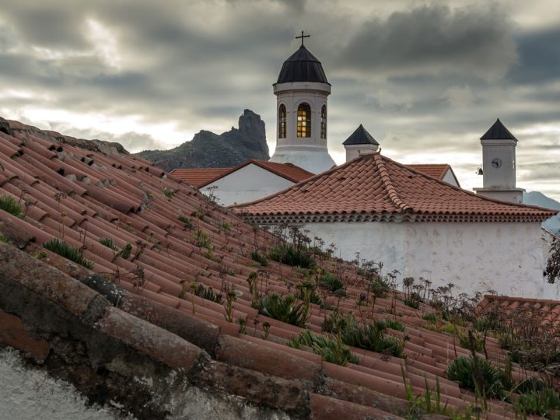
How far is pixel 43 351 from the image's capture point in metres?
3.06

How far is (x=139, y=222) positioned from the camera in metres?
6.41

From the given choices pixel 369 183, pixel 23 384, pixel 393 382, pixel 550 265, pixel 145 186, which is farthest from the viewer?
pixel 369 183

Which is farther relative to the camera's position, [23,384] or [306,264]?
[306,264]

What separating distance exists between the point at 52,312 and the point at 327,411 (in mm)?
1281

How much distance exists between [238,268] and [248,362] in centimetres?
311

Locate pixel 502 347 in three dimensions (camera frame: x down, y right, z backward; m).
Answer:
(1.25, 2.02, -6.55)

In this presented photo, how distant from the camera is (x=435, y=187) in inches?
774

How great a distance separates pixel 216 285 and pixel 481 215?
14.0m

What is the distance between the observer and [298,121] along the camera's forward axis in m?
41.2

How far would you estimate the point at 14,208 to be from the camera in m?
4.33

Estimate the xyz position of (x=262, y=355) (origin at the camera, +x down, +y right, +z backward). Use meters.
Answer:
(0.70, -0.09, -3.44)

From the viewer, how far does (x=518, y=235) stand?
19943 mm

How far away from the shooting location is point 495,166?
2165 inches

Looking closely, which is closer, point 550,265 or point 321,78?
point 550,265

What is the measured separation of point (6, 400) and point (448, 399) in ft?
7.76

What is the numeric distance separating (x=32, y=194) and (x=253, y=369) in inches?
104

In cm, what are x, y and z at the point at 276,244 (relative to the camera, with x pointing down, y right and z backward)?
(43, -5, -888)

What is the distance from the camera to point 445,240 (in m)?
17.8

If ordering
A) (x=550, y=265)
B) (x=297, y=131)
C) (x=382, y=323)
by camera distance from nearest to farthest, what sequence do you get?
(x=382, y=323)
(x=550, y=265)
(x=297, y=131)

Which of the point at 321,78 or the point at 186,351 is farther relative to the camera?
the point at 321,78

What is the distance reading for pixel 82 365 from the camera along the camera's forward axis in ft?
10.1

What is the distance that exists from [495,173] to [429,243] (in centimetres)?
3967
